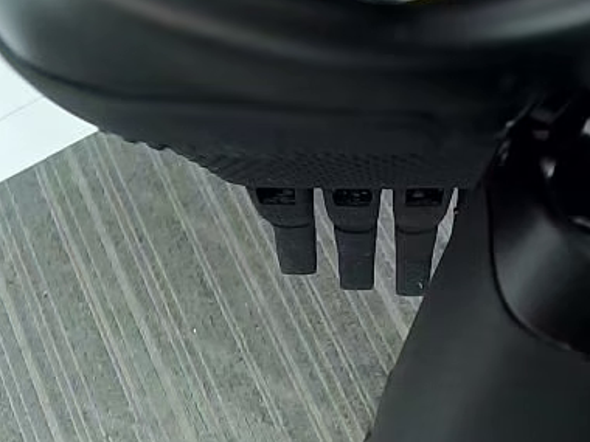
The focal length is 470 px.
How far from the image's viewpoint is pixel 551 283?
54 mm

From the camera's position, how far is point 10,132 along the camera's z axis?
2.440ft

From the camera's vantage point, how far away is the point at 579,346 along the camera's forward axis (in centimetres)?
5.4

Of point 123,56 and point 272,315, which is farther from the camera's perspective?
point 272,315

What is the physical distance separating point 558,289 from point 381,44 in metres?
0.04

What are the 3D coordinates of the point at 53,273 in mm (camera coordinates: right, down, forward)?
(-311, 74, 698)

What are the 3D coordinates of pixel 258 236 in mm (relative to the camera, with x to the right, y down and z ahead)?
(-46, 22, 647)

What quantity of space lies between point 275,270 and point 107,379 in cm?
24.9

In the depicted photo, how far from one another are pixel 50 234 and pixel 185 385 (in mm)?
282

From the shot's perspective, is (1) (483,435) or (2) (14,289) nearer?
(1) (483,435)

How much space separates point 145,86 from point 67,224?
0.71 m

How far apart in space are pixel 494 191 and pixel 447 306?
1.9 centimetres

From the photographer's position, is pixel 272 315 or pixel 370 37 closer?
pixel 370 37

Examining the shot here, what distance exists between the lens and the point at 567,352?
5.5 cm

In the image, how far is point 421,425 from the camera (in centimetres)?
7.5

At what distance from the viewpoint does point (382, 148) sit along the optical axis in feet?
0.21

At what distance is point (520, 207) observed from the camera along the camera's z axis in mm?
57

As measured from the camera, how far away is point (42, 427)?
0.64 meters

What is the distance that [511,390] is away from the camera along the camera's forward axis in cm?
6.1

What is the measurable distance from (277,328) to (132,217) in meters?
0.25

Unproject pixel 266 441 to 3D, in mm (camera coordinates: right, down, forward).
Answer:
(-35, 269, 569)
